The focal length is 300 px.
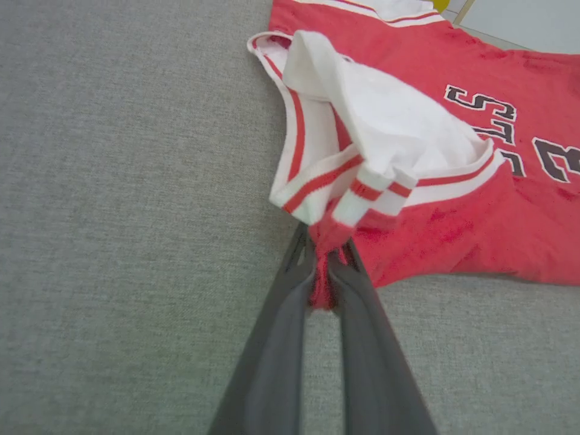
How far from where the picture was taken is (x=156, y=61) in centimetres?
18.0

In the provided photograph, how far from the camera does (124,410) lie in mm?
115

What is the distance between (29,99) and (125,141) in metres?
0.058

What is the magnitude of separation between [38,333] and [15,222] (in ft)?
0.165

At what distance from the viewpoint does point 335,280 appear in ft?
0.258

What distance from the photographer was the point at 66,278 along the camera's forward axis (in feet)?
0.418

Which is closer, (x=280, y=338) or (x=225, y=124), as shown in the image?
(x=280, y=338)

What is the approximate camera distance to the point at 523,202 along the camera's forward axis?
177 mm

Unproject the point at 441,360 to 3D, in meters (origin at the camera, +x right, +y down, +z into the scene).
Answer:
(0.072, 0.069, 0.136)

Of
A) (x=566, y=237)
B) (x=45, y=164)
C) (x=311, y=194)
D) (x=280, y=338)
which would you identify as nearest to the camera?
(x=280, y=338)

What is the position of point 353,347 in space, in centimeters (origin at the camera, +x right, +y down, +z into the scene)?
(1.4, 2.8, 6.3)

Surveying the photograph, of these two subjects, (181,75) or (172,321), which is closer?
(172,321)

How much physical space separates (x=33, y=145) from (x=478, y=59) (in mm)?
343

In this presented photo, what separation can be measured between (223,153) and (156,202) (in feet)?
0.138

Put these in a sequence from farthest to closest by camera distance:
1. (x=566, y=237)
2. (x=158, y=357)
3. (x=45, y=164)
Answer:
(x=566, y=237)
(x=45, y=164)
(x=158, y=357)

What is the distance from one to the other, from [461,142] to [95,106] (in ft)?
0.640

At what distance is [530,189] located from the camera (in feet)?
0.603

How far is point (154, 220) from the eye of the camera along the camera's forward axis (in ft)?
0.463

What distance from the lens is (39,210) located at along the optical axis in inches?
5.35

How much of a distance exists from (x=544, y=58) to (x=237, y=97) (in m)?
0.322

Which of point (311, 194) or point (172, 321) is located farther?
point (172, 321)

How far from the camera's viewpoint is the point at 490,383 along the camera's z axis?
0.136 m

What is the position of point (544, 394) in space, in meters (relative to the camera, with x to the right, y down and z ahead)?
(0.130, 0.092, 0.139)
